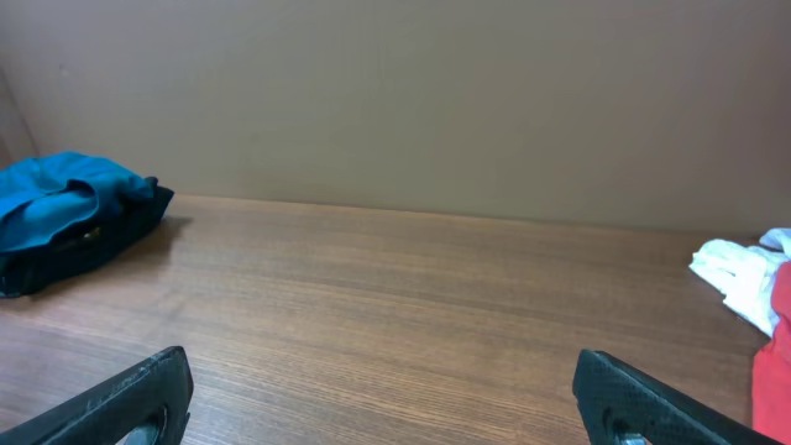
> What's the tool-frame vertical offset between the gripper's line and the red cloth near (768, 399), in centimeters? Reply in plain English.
17.6 cm down.
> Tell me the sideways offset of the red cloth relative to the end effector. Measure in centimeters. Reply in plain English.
Roughly 28.2 cm to the right for the red cloth.
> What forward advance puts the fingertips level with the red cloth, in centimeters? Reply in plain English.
Roughly 14.8 cm.
